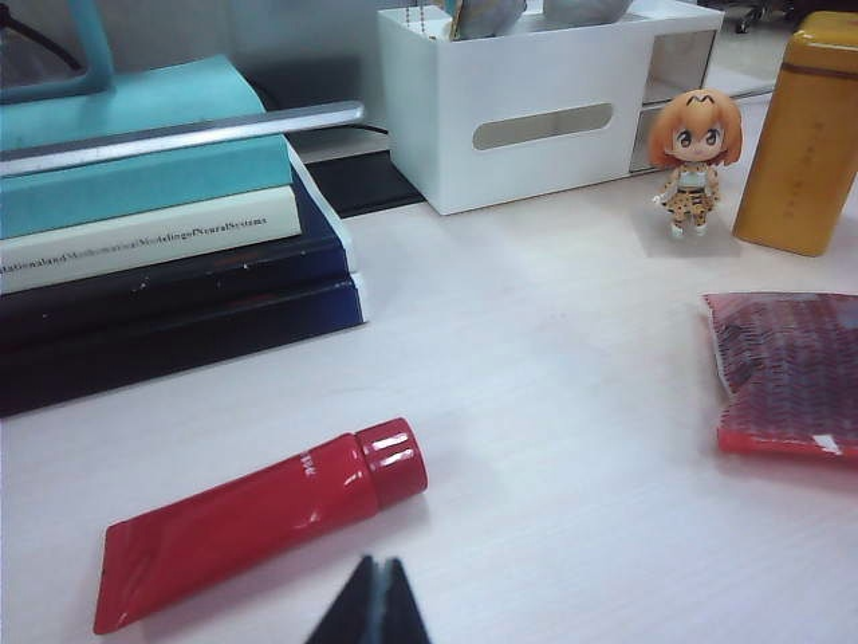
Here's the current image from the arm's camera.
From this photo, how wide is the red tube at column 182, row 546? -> 1.2 inches
